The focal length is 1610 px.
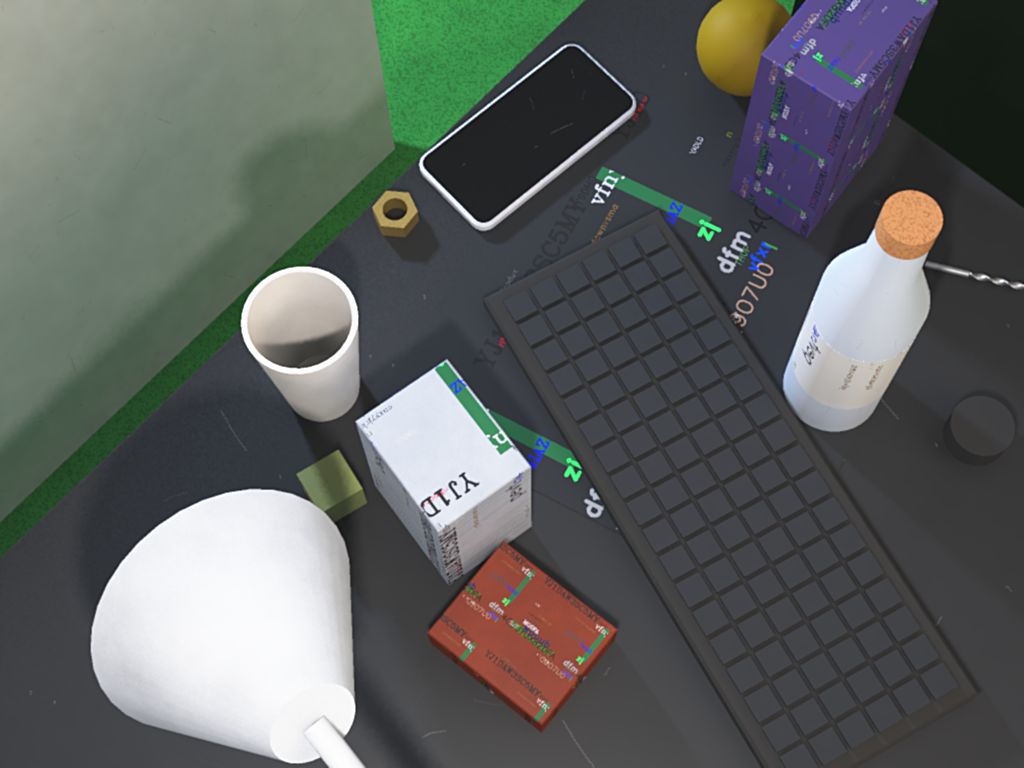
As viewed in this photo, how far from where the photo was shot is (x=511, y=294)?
101.6cm

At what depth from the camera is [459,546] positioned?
90.5 cm

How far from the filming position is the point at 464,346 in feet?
3.342

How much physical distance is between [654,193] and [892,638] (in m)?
0.325

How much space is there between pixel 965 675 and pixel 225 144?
0.936m

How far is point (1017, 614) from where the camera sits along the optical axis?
0.952 m

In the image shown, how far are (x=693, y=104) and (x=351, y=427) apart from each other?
1.048 feet

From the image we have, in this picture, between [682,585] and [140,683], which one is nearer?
[140,683]

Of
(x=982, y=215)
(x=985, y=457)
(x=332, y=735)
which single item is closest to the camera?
(x=332, y=735)

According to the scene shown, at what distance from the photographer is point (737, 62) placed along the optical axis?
3.383 feet

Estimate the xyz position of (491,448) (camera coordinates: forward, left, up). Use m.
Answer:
(0.869, 0.011, -0.035)

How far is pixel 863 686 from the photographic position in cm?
92.1

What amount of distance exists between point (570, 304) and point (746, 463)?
5.89 inches

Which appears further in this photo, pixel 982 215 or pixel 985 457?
pixel 982 215

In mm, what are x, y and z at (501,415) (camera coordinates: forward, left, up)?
(1001, 7, -20)

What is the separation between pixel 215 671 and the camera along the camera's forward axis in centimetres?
68.0

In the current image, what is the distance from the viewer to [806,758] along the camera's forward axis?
907 millimetres
